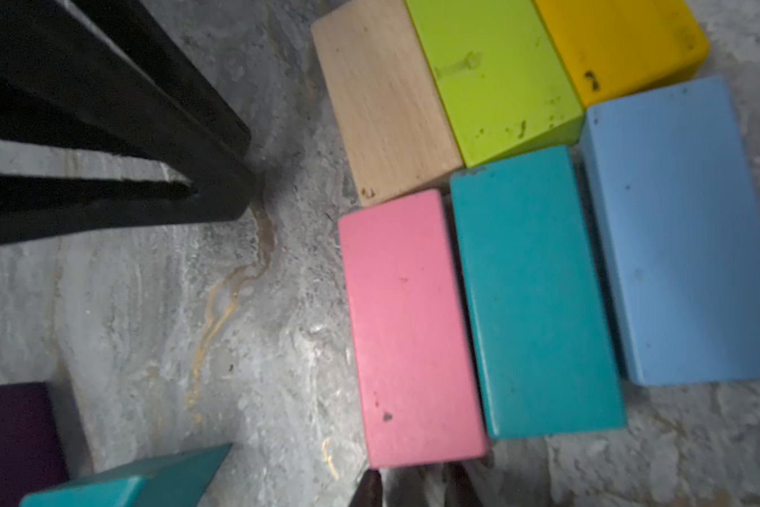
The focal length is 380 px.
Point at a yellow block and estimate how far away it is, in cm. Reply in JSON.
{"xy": [630, 40], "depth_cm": 8.8}
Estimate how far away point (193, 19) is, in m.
0.141
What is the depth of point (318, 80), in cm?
12.3
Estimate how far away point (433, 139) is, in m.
0.097
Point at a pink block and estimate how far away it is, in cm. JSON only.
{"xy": [408, 325], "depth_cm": 9.0}
